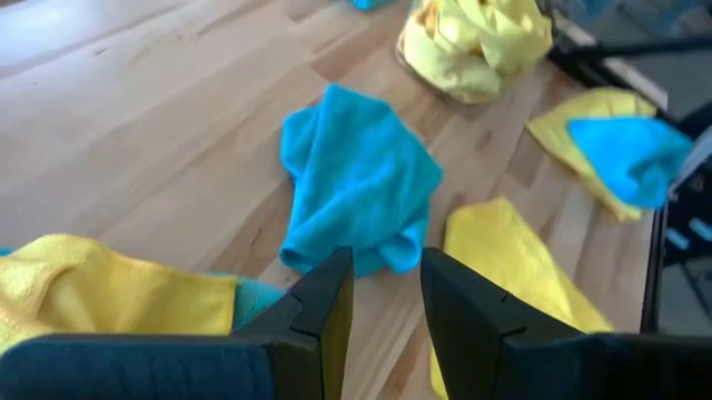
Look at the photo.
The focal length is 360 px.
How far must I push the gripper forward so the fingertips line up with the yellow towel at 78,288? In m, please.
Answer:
roughly 0.068 metres
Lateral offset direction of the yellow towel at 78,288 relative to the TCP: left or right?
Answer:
left
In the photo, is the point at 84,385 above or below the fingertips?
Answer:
below
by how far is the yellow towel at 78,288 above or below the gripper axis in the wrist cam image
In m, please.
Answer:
down by 0.053 metres
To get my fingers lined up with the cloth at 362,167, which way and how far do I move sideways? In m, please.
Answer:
left by 0.008 metres
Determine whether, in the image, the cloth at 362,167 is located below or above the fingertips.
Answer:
above
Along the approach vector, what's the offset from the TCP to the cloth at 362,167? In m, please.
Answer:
roughly 0.223 metres
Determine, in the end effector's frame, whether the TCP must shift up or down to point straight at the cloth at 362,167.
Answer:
down
